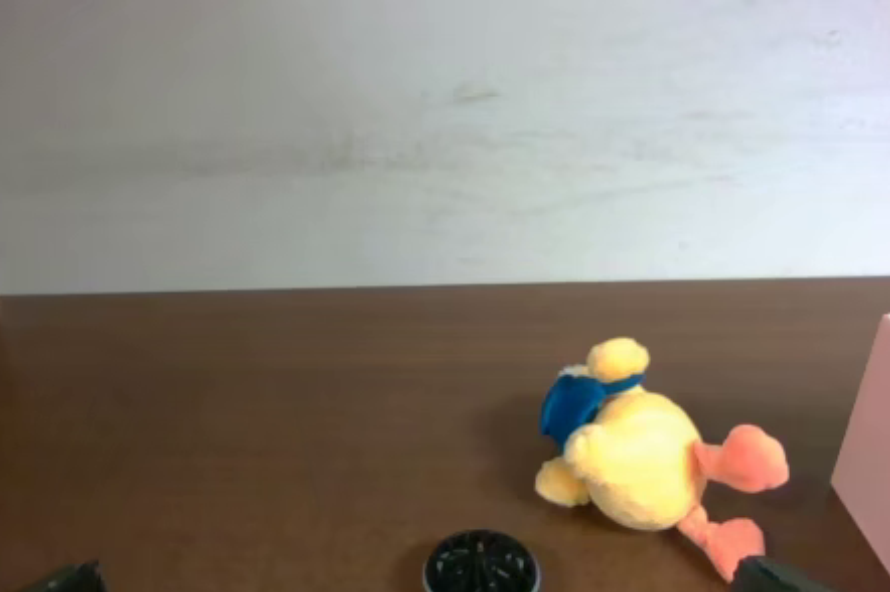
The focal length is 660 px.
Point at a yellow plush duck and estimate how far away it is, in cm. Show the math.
Location: (637, 464)
Edges: (546, 400), (754, 492)
Span in the image = √((754 - 546)² + (492 - 400)²) = 227 px
Physical span ≈ 11.0 cm
Distance = focal length · physical span / span in the image = 660 · 11.0 / 227 = 32.0 cm
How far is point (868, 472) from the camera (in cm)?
32.4
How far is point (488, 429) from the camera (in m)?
0.420
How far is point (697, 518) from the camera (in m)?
0.317
